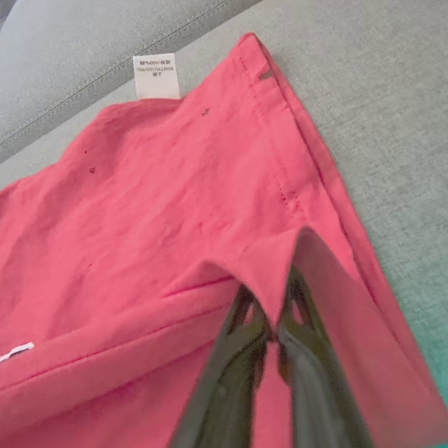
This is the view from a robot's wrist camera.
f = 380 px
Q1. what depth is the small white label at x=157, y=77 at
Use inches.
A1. ~8.9 in

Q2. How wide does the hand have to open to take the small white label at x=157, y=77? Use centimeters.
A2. ~2.5 cm

